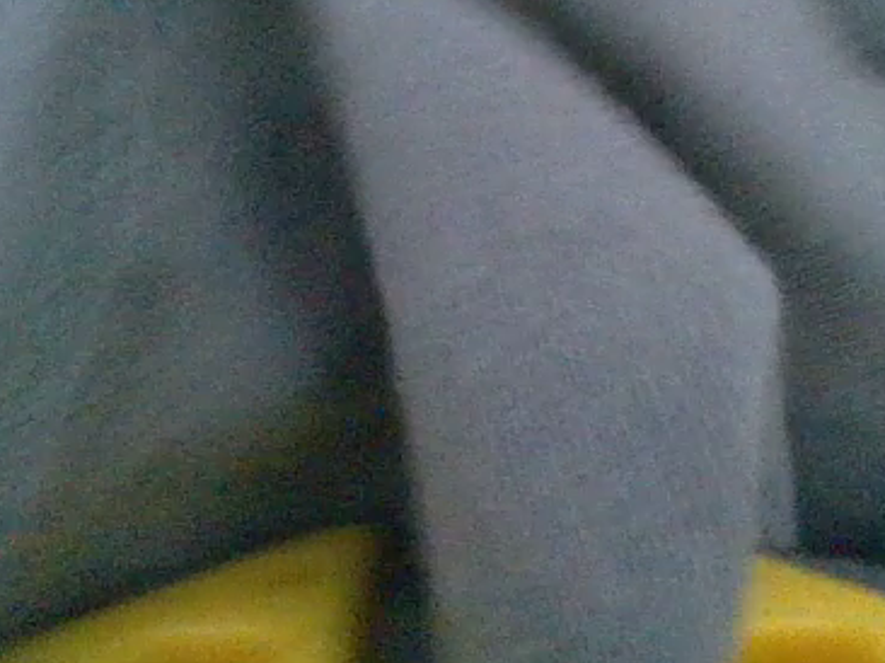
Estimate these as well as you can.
- in the cam frame, jaws up or down toward the grey cloth located at (562, 107)
1. down 2. up
- 2.
- Camera distance of the grey cloth located at (562, 107)?
1. 35 centimetres 2. 7 centimetres 3. 16 centimetres 4. 3 centimetres
- 2.
